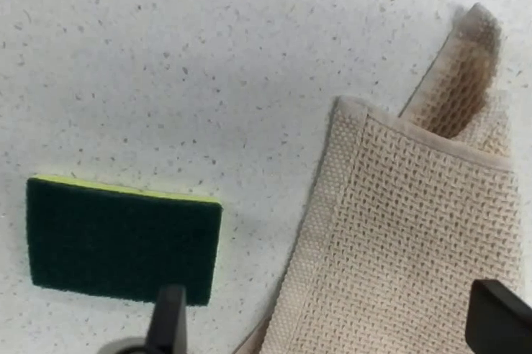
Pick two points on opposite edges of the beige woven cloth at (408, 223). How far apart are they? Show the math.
True size ≈ 12.1 cm
Edges: (315, 183), (520, 271)
Size in the image = √((520 − 315)² + (271 − 183)²) = 223 px
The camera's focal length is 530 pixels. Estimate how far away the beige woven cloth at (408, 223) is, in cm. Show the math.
Depth = focal length × true size / size in the image = 530 × 12.1 / 223 = 28.8 cm
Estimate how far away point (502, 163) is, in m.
0.261
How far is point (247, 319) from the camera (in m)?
0.349
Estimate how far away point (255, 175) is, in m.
0.302
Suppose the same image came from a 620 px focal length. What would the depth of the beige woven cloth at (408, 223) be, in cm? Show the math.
Depth = focal length × true size / size in the image = 620 × 12.1 / 223 = 33.6 cm
